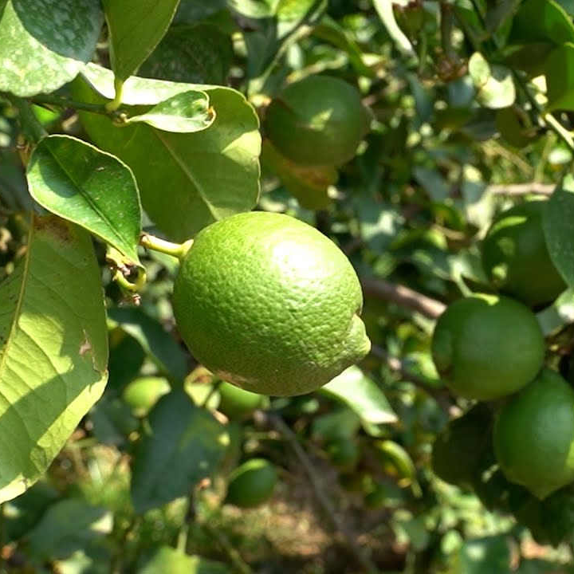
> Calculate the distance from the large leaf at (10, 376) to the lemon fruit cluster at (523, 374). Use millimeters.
Somewhere around 236 mm.
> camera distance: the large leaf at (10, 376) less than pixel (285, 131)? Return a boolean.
true
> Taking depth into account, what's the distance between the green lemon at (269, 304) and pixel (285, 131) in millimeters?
About 194 mm.
